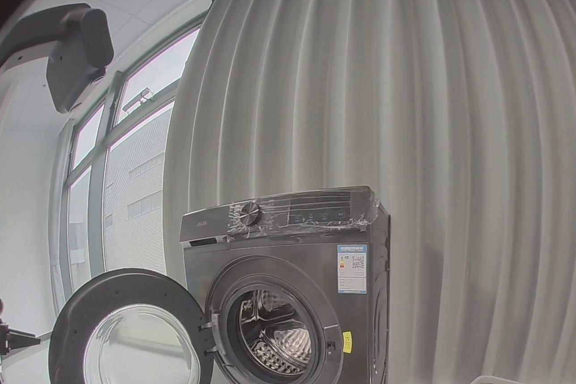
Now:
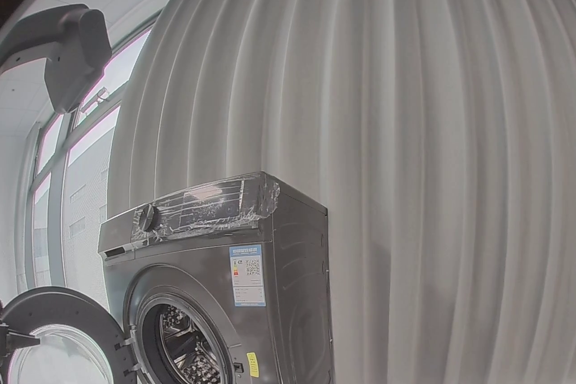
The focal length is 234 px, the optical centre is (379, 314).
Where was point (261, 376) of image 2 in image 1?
[353, 352]
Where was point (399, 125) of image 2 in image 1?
[452, 144]
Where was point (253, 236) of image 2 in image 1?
[361, 237]
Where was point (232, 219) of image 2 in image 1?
[343, 223]
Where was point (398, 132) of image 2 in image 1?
[452, 151]
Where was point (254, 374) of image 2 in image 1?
[347, 350]
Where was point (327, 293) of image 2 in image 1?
[387, 289]
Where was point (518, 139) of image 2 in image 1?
[552, 159]
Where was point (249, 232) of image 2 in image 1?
[358, 234]
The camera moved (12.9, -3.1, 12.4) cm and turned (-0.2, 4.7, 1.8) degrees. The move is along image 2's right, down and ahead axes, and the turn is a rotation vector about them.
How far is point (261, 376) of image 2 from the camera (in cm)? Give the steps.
Match in image 1: (353, 352)
Lens distortion: too large to triangulate
Depth ≈ 43.1 cm
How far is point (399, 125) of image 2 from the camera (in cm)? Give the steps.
Match in image 1: (452, 144)
Lens distortion: too large to triangulate
Depth ≈ 63.5 cm
